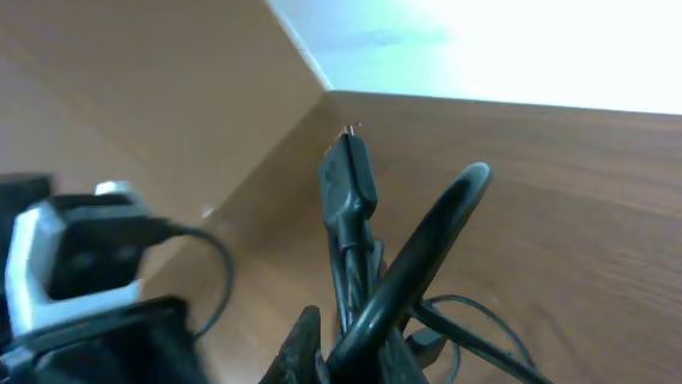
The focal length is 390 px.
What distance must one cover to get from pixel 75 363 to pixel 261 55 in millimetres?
773

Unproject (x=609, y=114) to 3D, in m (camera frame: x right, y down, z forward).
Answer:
(0.355, -0.103, 0.497)

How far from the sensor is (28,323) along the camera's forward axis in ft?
0.585

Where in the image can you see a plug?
(346, 176)

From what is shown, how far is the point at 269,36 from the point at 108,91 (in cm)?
34.1

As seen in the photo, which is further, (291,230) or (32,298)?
(291,230)

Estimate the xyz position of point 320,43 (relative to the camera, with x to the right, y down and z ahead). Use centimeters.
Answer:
(-4.4, -32.0, 83.5)

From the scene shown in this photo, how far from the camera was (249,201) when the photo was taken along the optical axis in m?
0.812

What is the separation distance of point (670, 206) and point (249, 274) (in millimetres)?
574

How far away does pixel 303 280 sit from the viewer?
0.583m

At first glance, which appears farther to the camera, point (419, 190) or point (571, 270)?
point (419, 190)

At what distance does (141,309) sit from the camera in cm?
20.6

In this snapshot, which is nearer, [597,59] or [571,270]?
[571,270]

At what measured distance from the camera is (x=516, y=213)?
1.553 feet

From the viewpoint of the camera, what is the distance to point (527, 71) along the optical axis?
543mm

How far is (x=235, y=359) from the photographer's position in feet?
1.808

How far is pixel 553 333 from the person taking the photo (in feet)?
1.203

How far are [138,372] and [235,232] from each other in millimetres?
585
